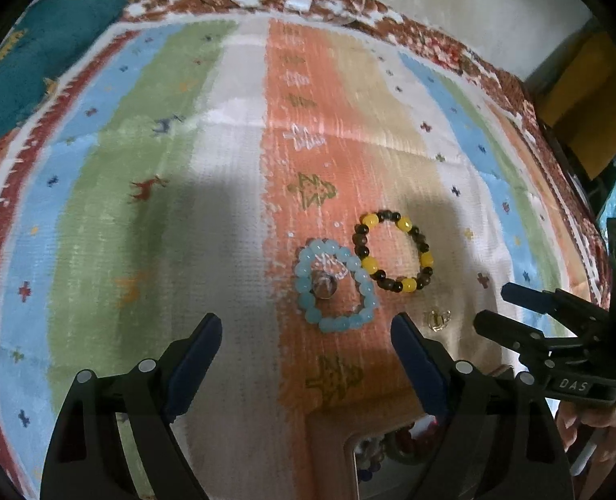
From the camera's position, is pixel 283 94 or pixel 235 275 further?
pixel 283 94

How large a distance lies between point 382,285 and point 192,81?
1.026ft

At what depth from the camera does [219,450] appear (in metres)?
0.111

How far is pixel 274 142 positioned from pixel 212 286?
145mm

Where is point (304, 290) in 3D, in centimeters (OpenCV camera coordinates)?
(-0.2, 2.8, 17.2)

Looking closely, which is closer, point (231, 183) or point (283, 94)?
point (231, 183)

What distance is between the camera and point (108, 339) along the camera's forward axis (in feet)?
0.388

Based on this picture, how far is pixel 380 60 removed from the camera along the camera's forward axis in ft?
1.261

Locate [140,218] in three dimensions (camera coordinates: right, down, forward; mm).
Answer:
(-128, -25, 158)

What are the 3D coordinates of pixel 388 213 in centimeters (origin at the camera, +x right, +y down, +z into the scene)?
(7.3, -3.3, 21.4)

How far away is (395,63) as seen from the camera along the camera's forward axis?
1.312ft

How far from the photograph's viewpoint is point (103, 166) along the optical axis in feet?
0.534

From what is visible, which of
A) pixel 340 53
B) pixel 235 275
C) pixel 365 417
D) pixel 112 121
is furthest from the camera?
pixel 340 53

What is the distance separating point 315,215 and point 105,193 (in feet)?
0.605

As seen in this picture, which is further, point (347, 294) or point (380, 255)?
point (380, 255)

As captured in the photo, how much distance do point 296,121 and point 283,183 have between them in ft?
0.291

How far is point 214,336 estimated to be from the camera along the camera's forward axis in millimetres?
100

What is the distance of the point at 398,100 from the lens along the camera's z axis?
1.064 ft

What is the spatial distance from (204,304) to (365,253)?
0.412 feet

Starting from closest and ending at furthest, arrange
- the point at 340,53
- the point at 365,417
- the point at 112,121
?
the point at 365,417 < the point at 112,121 < the point at 340,53

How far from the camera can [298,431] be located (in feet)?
0.433

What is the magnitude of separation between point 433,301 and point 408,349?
128 mm

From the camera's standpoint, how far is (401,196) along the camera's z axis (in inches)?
9.25
